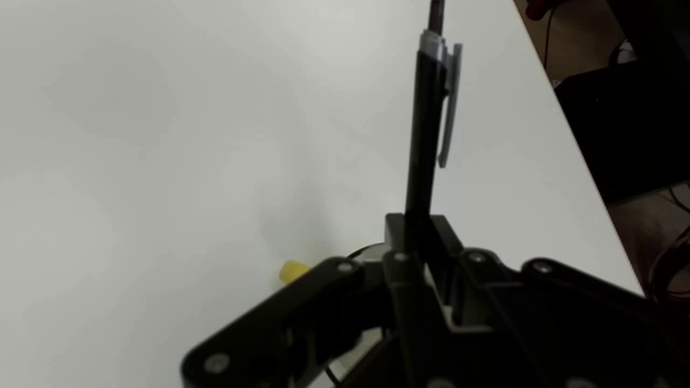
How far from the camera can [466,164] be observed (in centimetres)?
36.1

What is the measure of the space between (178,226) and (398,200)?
0.619ft

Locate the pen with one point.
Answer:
(425, 135)

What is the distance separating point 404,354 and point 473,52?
37.8 cm

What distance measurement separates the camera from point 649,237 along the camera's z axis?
3.947ft

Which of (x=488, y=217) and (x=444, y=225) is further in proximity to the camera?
(x=488, y=217)

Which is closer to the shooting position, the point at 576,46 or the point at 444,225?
the point at 444,225

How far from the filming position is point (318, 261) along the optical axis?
33.0 centimetres

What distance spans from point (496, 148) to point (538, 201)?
0.197 ft

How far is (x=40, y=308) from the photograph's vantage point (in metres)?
0.31

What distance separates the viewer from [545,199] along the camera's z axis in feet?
1.17

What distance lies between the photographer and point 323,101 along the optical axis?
37.0 centimetres

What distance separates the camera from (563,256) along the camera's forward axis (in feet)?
1.13

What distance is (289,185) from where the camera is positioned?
0.35 m

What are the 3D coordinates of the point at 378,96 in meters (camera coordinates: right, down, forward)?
(0.030, -0.094, 0.375)

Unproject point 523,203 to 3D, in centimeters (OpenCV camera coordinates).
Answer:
(15.8, 0.7, 35.4)

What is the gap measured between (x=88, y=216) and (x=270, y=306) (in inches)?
11.83
